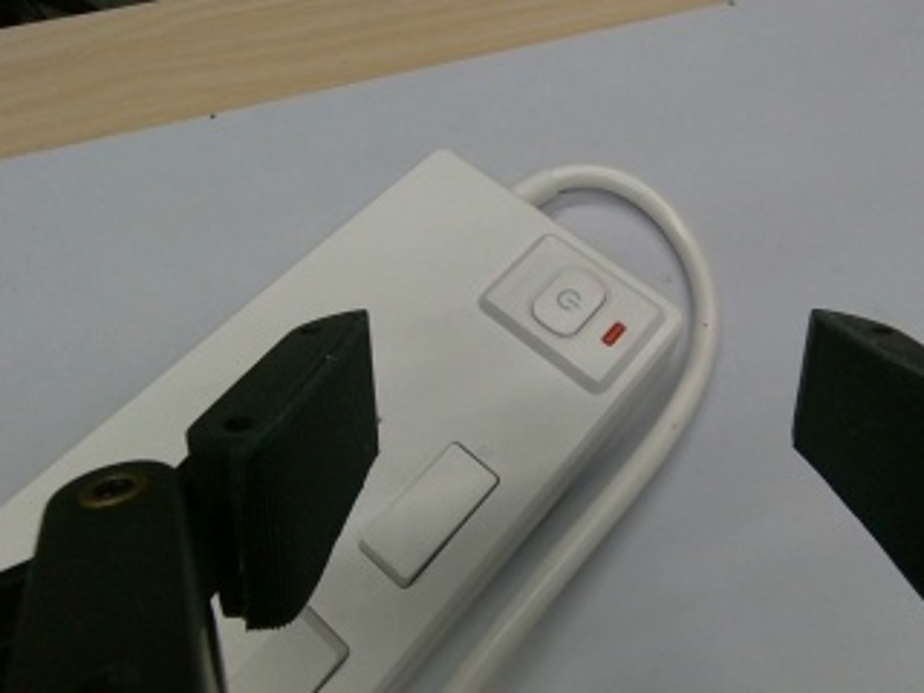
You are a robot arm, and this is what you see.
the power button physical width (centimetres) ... 1.7
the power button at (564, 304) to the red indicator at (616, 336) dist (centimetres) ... 1.5
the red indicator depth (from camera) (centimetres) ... 15.0
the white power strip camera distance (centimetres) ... 13.6
